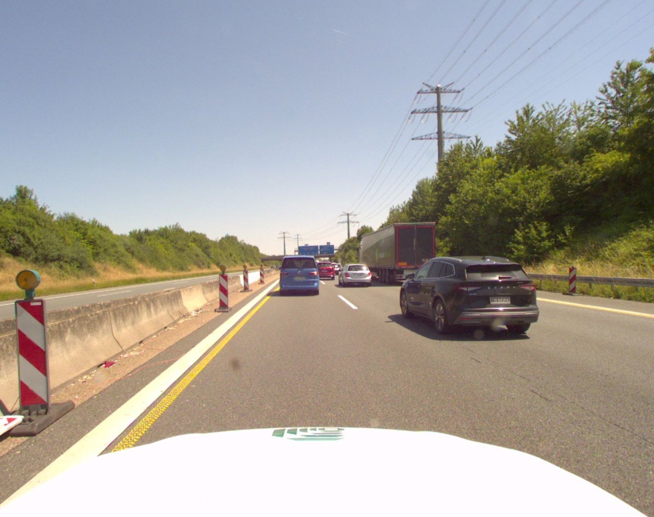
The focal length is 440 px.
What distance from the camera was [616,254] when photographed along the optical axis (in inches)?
936

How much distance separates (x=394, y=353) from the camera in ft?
24.0

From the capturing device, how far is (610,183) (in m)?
30.2

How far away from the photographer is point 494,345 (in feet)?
26.1

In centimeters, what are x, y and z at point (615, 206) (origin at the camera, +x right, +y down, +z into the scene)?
(1803, -320, 2913)

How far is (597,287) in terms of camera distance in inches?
776

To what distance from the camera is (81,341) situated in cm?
633

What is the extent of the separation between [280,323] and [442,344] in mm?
4431

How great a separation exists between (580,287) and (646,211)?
33.8 feet

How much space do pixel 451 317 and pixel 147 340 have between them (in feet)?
20.1

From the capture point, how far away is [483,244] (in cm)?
3570

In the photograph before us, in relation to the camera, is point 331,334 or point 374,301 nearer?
point 331,334

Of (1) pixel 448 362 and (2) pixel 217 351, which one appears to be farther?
(2) pixel 217 351

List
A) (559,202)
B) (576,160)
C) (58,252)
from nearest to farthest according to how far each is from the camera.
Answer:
(559,202) → (576,160) → (58,252)

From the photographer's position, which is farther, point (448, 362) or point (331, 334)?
point (331, 334)

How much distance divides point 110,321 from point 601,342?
861cm

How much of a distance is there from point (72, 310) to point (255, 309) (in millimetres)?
8562

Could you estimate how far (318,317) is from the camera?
487 inches

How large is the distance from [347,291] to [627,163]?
1900 cm

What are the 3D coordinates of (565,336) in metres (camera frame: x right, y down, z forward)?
(4.54, 1.47, 8.84)

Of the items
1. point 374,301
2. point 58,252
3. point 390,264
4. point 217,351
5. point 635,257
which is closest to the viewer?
point 217,351

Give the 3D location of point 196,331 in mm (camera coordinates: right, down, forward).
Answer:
(-2988, 1636, 9879)

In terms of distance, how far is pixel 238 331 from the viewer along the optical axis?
1001 centimetres
